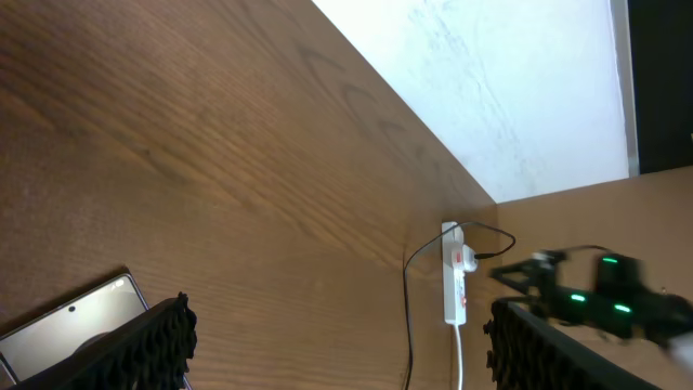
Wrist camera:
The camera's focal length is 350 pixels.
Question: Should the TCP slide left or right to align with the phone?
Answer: left

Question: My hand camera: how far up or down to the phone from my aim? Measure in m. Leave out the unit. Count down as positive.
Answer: 0.106

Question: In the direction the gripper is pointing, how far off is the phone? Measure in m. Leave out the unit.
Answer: 0.096

